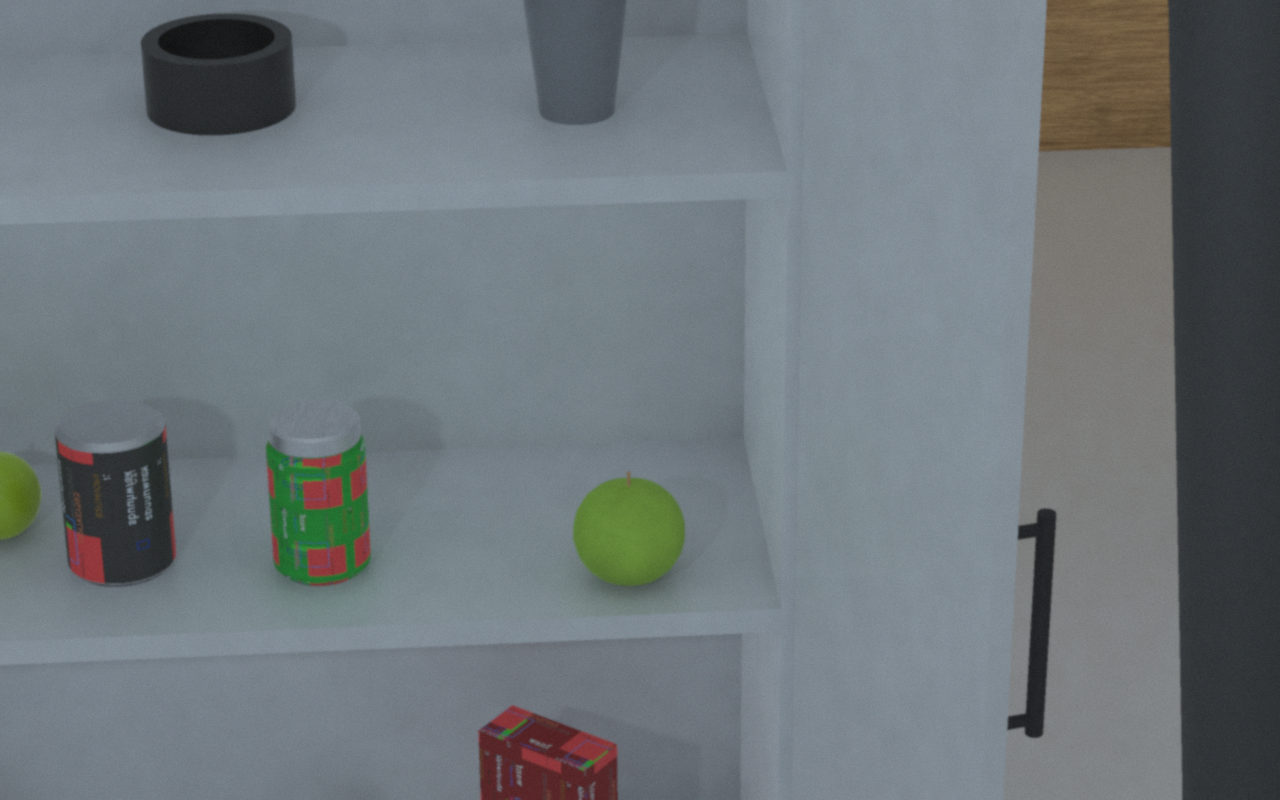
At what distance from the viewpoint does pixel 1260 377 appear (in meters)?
0.474

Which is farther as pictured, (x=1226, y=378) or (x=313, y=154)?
(x=313, y=154)

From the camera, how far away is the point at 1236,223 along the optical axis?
46.8 centimetres

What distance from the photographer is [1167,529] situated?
113.64 inches

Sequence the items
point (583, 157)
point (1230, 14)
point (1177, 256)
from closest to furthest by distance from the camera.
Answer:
point (1230, 14) < point (1177, 256) < point (583, 157)

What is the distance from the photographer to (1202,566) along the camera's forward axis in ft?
1.638

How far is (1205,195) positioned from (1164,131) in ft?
10.786

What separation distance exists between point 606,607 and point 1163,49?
1.757m

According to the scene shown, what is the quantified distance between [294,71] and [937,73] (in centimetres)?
57.5

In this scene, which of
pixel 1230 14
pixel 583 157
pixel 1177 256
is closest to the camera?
pixel 1230 14

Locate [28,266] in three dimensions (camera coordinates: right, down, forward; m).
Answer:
(-0.434, -0.095, 2.228)

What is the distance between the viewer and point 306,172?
1.968m

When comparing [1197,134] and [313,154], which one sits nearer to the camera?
[1197,134]

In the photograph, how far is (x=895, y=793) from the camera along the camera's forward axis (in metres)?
1.951

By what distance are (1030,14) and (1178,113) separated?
1.131 metres

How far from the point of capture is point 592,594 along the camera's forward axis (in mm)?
2126

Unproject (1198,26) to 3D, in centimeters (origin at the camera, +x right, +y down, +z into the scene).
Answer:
(8.2, -5.5, 46.1)

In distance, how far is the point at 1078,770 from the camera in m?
2.532

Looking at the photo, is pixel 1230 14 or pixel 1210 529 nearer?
pixel 1230 14

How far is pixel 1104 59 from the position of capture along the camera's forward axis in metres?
3.656

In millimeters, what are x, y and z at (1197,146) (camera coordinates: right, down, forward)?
(83, -38, 469)

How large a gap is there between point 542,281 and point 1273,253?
1.805 meters

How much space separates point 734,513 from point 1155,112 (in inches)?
63.60
